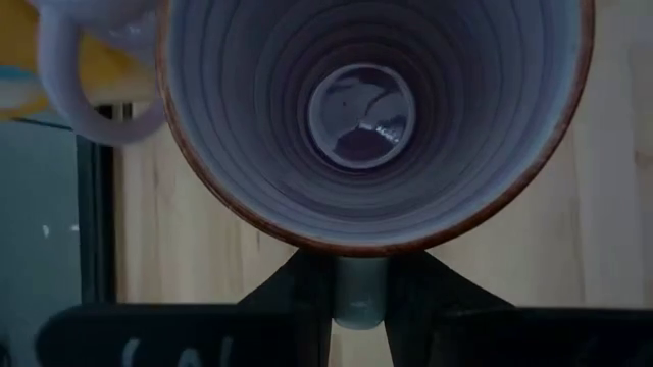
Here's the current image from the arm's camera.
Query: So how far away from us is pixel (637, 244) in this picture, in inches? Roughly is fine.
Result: Approximately 11 inches.
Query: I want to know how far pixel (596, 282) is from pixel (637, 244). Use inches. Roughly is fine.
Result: Approximately 2 inches.
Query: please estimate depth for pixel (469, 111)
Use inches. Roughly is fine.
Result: Approximately 4 inches.
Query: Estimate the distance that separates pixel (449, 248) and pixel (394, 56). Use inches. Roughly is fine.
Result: Approximately 10 inches.
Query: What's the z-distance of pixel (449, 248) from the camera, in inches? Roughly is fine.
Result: Approximately 13 inches.
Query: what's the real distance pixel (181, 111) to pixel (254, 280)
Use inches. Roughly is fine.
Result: Approximately 13 inches.
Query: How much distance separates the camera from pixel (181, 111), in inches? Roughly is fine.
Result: Approximately 3 inches.
